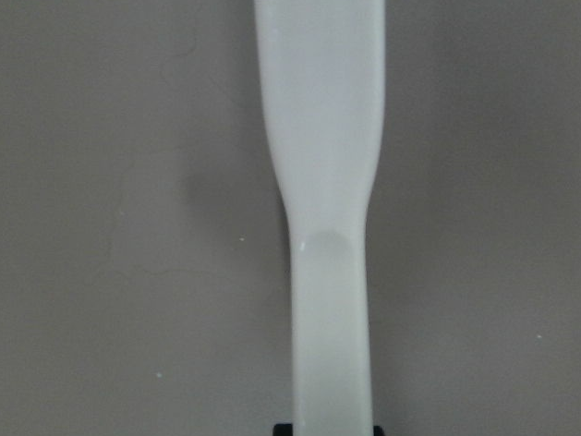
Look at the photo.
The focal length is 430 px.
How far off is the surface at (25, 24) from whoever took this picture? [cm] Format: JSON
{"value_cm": 23.7}
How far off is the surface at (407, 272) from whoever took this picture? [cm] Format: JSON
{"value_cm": 23.7}
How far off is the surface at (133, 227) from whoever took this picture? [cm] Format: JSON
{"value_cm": 24.9}
